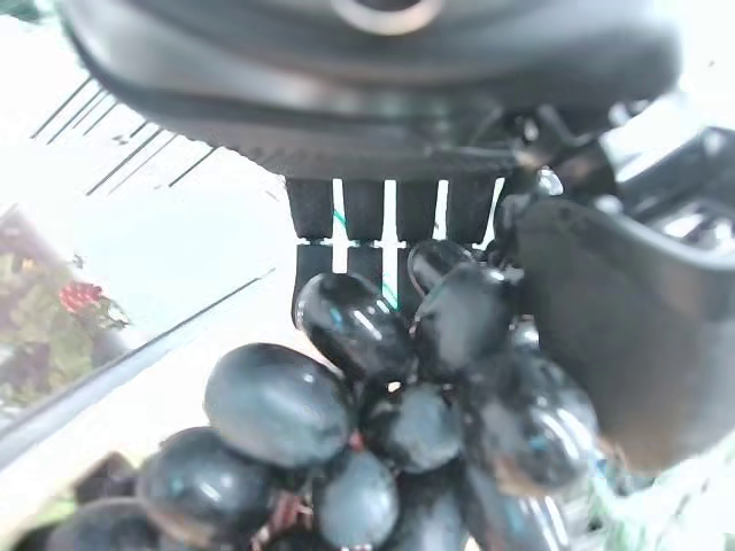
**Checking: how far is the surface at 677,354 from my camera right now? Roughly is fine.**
The surface at 677,354 has a depth from the camera of 60mm.

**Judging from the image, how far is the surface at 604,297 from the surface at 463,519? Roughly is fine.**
distance from the surface at 604,297 to the surface at 463,519 is roughly 48mm

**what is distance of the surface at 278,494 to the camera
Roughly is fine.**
In camera coordinates, the surface at 278,494 has a depth of 60mm.

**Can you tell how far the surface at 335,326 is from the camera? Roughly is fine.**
Measured from the camera, the surface at 335,326 is 68mm away.

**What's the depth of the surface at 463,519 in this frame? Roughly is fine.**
The distance from the camera to the surface at 463,519 comes out to 65mm.

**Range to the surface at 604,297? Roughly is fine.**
The z-distance from the camera to the surface at 604,297 is 57mm.

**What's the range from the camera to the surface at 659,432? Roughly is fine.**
Relative to the camera, the surface at 659,432 sits at a depth of 73mm.

